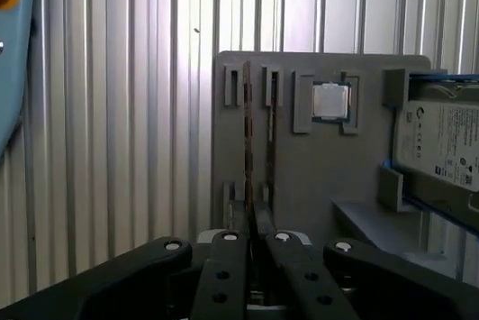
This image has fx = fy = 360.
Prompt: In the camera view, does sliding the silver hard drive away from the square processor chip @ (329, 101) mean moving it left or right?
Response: Right

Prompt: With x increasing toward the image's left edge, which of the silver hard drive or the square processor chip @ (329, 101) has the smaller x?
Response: The silver hard drive

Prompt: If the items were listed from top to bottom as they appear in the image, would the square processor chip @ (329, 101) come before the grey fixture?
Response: Yes

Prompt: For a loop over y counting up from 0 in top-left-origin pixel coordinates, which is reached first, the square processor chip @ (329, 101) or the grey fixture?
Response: The square processor chip

